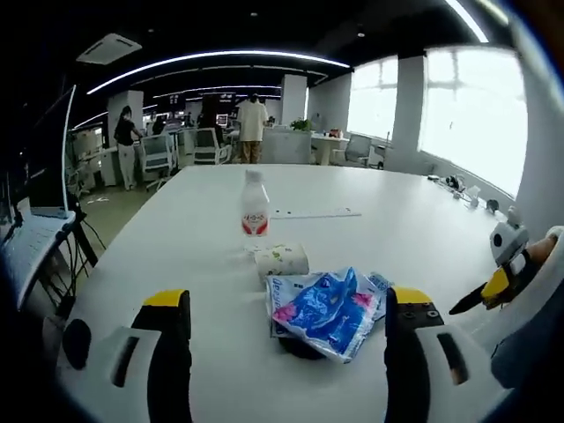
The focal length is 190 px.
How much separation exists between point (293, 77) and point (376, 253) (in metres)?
5.970

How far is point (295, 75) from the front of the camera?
466.3 cm

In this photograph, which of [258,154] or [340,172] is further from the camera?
[258,154]

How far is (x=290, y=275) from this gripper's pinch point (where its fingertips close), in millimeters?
164

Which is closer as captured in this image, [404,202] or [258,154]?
[404,202]

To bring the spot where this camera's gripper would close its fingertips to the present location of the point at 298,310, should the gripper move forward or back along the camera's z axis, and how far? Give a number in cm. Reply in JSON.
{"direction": "forward", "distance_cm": 7.8}

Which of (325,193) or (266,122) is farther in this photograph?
(266,122)

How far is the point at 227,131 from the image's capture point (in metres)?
3.119

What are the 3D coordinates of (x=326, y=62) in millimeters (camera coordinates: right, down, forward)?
(913, -3506, 3322)

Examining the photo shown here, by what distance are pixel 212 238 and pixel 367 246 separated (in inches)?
14.49

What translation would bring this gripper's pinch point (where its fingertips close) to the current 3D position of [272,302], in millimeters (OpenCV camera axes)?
(-17, 69, 94)

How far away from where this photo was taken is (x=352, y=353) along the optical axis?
14.4cm

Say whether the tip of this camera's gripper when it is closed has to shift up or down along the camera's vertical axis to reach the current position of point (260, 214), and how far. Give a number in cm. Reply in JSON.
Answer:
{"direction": "up", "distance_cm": 4.2}

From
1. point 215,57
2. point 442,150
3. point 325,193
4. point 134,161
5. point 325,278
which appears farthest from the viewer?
point 215,57

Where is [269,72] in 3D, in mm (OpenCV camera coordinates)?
(-589, -4282, 4646)

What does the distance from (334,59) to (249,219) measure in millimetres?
4707

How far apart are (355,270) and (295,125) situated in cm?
369.8

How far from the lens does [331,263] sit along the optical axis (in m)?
0.362

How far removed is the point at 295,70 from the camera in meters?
4.515

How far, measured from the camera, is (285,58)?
12.112 ft

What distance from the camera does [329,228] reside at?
1.568 feet

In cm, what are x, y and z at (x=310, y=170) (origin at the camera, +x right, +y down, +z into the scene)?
(12.1, -21.0, 97.7)

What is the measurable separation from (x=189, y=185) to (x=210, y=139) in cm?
197.7

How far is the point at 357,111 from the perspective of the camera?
3713mm

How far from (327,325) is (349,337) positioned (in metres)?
0.033

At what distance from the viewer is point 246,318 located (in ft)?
0.780

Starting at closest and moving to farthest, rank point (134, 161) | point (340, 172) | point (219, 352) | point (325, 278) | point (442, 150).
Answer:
point (219, 352), point (325, 278), point (340, 172), point (442, 150), point (134, 161)
